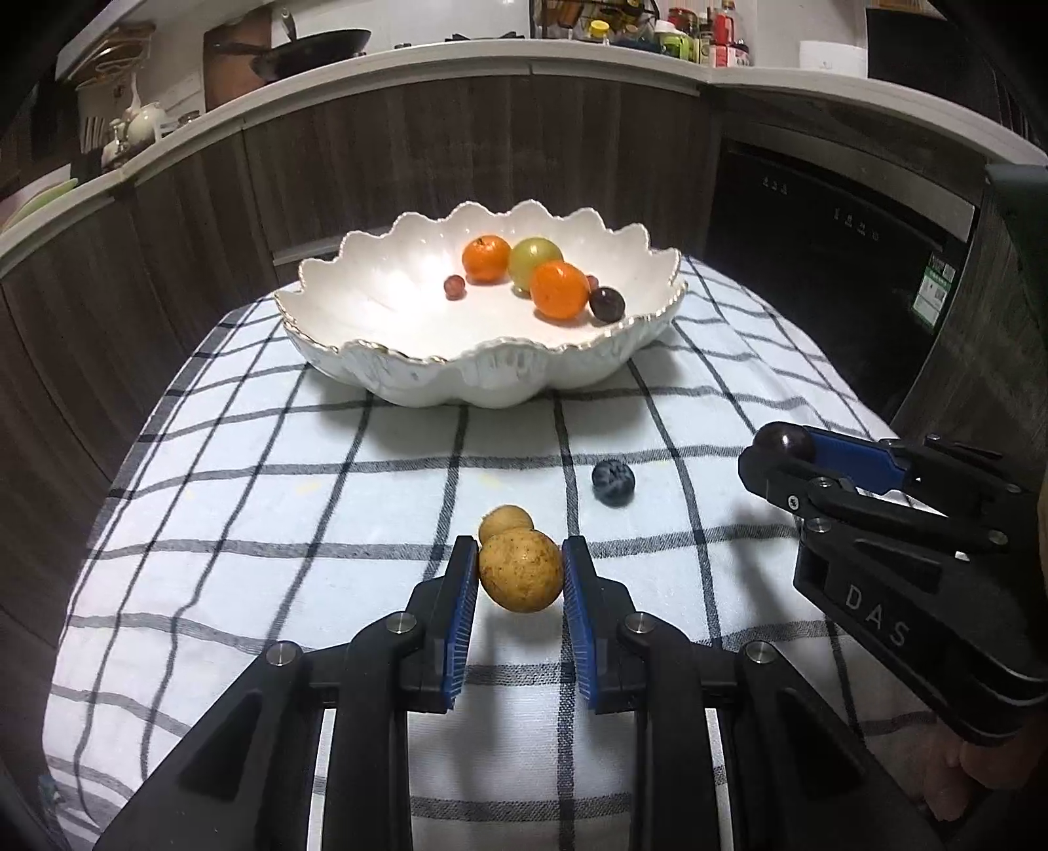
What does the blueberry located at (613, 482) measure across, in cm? I'd put it at 2.1 centimetres.
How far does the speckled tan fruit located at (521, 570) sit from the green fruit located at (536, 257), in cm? The distance is about 26.8 centimetres.
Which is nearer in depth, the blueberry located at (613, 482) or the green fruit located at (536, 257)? The blueberry is nearer the lens.
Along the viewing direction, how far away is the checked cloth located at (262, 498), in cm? That's 19.1 centimetres.
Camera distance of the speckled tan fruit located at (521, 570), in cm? Its depth is about 10.8 centimetres.
